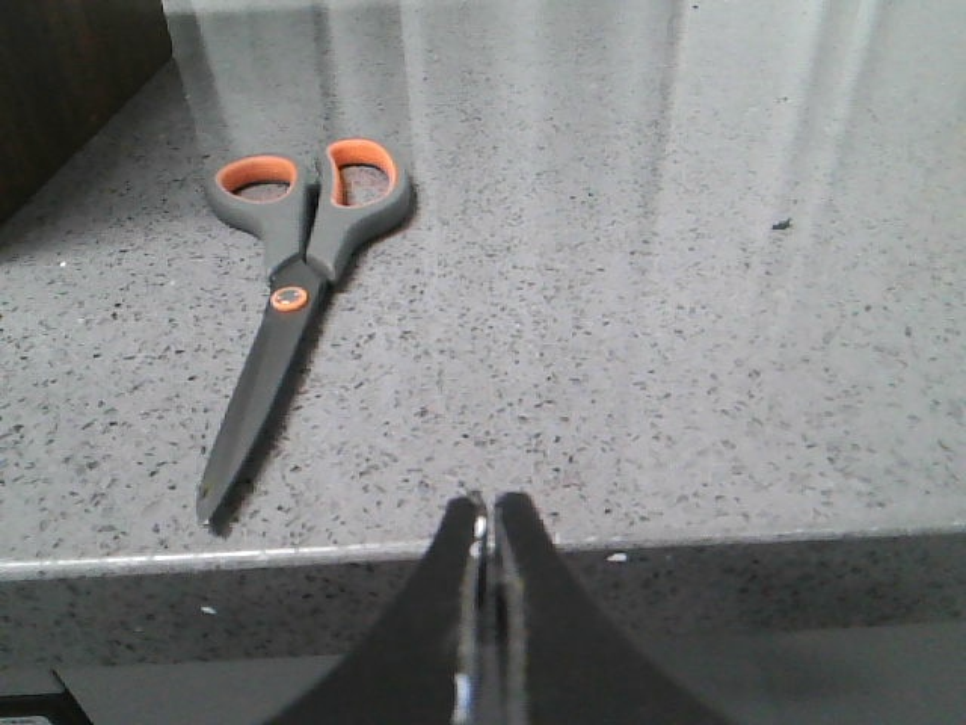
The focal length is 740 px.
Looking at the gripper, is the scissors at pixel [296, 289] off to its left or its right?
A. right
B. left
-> B. left
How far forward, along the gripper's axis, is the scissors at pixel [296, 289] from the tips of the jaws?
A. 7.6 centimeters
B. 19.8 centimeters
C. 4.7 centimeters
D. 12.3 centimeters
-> D. 12.3 centimeters
